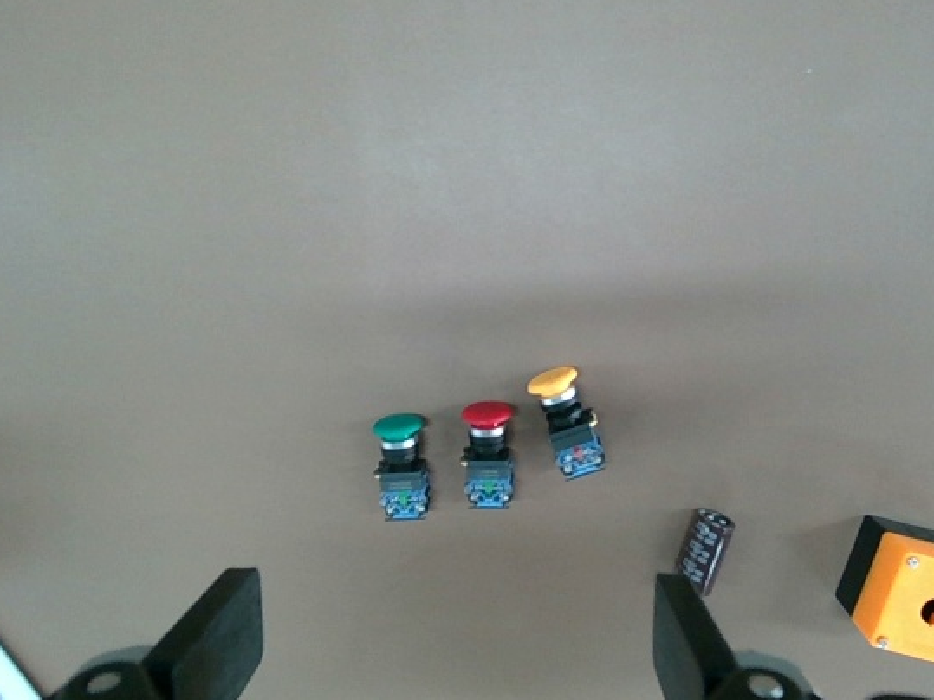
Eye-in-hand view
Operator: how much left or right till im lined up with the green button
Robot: left 7.3 cm
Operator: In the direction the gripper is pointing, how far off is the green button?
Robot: about 34.6 cm
